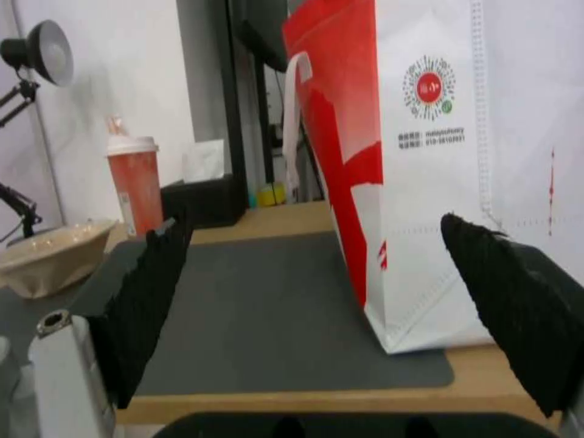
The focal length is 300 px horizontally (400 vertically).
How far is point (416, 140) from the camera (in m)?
0.274
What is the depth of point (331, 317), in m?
0.384
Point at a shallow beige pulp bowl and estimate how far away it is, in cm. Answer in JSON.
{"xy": [52, 256], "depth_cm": 50.7}
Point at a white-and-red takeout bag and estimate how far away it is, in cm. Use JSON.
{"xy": [438, 165], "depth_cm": 27.4}
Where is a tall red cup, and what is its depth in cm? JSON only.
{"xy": [134, 185], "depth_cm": 50.0}
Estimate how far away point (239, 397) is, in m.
0.286
